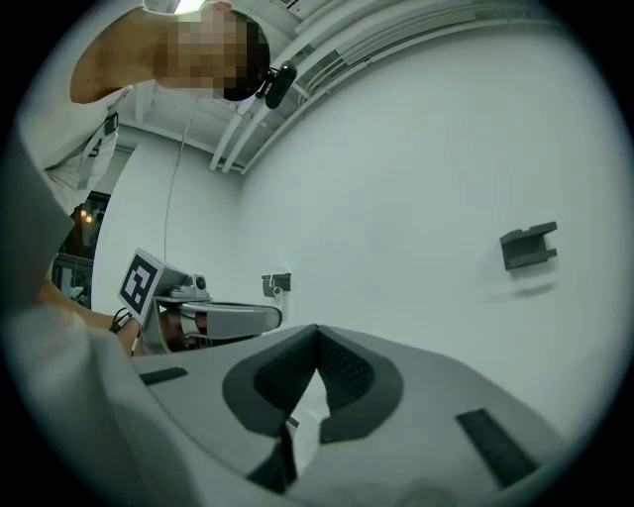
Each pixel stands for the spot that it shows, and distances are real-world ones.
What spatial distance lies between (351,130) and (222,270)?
1.81 m

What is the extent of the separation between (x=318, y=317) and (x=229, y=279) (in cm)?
138.1

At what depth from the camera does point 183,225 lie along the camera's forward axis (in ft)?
4.36

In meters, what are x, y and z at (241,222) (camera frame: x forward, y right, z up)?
(1.633, -0.904, 0.331)

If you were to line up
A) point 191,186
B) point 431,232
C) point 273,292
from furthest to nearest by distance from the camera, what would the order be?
1. point 191,186
2. point 273,292
3. point 431,232

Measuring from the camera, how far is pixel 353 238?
63.8 cm

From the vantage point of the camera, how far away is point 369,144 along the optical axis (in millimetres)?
641

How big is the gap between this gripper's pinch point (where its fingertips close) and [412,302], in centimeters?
48.0

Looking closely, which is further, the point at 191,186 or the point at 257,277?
the point at 191,186

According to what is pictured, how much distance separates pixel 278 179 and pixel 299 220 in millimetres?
551

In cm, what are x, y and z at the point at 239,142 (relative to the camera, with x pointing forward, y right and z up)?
(130.8, -85.7, 117.6)

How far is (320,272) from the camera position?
730mm

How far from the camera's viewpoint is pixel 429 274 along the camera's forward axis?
1.381ft

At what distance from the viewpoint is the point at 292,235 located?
0.93 metres

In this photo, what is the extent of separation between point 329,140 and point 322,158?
6.00 inches

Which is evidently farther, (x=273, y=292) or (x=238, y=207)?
(x=238, y=207)

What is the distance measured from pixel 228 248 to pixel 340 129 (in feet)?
5.50

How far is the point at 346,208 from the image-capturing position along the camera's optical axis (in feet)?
2.25

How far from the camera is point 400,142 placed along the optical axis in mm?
534

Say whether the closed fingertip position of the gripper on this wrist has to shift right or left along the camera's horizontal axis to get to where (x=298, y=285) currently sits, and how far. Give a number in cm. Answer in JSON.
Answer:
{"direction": "left", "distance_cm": 10.3}

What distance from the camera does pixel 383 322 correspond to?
49.1cm

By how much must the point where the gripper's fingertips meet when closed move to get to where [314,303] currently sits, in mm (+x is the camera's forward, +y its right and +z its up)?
(619, -12, -213)

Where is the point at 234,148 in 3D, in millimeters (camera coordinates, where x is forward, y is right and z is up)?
(1370, -947, 1156)

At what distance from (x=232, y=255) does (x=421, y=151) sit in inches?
76.83

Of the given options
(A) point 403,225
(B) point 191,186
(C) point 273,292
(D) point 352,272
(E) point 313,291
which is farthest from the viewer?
(B) point 191,186

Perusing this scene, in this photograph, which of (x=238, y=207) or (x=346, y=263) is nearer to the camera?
(x=346, y=263)

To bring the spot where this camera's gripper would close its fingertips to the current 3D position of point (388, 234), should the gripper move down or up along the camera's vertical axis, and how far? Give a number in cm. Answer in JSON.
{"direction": "up", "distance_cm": 11.5}
